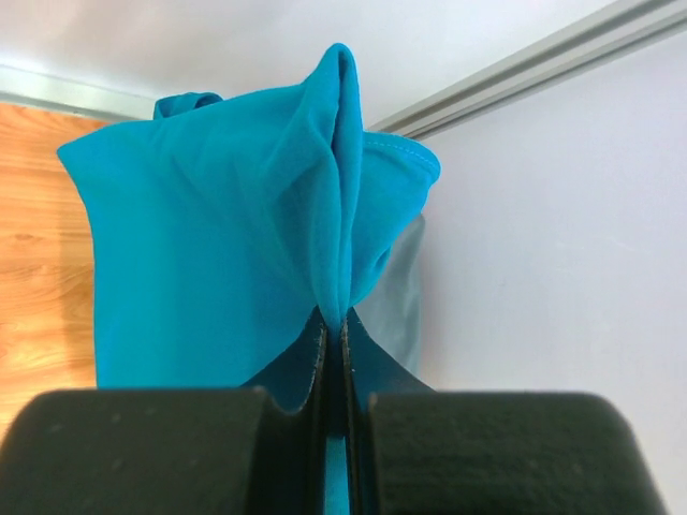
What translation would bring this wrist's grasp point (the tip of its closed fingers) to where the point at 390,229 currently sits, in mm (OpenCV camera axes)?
(22, -31, 17)

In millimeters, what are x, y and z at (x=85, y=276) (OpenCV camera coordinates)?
(-203, 17, 331)

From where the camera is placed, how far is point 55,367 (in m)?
0.312

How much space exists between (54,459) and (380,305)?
37.6 centimetres

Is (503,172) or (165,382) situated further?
(503,172)

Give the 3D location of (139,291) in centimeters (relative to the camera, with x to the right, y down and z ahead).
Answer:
(-11.4, 2.0, 23.5)

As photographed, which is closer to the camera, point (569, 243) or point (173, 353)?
point (173, 353)

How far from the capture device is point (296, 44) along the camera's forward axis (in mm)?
325

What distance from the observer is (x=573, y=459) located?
0.030 metres

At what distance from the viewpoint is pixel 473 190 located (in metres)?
0.431

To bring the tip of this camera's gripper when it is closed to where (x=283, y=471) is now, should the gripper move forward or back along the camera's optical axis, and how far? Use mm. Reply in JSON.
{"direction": "back", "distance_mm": 105}

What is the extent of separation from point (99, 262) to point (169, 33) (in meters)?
0.173

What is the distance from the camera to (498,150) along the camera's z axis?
40.9cm

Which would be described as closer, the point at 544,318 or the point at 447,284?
the point at 544,318

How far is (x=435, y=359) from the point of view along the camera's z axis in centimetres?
47.2

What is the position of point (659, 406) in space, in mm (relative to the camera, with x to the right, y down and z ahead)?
(245, 115, 313)

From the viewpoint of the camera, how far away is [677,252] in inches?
11.92

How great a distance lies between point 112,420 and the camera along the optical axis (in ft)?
0.106

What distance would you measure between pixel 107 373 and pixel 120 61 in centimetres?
23.9

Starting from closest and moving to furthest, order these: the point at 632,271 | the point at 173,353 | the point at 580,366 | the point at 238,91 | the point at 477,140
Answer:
the point at 173,353
the point at 632,271
the point at 580,366
the point at 238,91
the point at 477,140

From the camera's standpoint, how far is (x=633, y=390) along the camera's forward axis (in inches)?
12.83

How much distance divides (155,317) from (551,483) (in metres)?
0.234

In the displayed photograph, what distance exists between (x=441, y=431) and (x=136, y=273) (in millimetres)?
239

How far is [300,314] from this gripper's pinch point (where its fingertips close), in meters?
0.059

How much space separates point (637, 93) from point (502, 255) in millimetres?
170

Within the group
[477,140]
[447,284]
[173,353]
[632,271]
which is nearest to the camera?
[173,353]

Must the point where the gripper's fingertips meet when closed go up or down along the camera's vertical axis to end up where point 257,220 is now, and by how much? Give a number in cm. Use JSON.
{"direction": "up", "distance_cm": 3.7}
